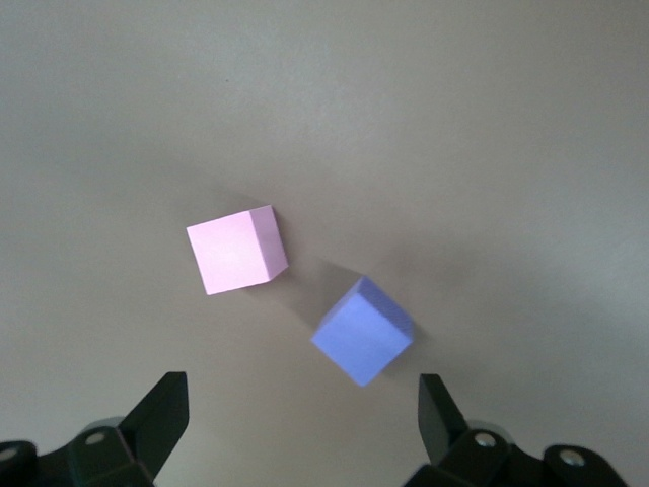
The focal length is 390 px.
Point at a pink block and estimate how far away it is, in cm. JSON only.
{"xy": [237, 248], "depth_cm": 32.7}
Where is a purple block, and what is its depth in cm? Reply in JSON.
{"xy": [366, 330], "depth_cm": 32.0}
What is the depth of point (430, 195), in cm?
35.0
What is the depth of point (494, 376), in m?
0.370
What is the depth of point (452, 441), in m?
0.114
